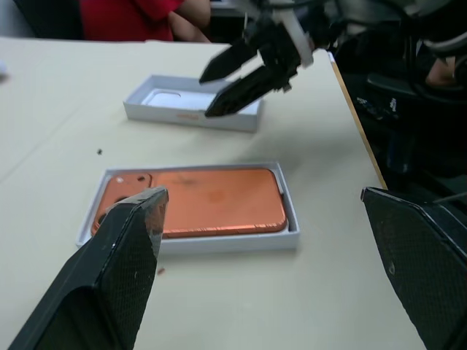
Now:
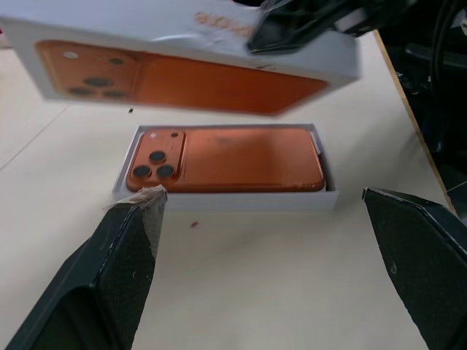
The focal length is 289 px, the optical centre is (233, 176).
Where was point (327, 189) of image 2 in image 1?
[289, 230]
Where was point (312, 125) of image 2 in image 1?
[276, 164]
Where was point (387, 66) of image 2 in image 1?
[343, 105]
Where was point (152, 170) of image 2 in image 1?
hidden
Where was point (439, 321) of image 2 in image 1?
on the gripper
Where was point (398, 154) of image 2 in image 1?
[354, 191]
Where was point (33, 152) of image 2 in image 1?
out of view
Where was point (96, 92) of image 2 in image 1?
moved
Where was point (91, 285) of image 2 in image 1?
on the gripper
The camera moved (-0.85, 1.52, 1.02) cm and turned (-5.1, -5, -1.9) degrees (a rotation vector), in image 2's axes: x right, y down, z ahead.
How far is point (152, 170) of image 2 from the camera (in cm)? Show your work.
In image 1: hidden, so can't triangulate
Depth by eye ≈ 24.1 cm
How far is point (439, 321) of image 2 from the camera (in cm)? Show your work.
In image 1: it moves with the camera, so can't triangulate
Depth by eye ≈ 6.6 cm
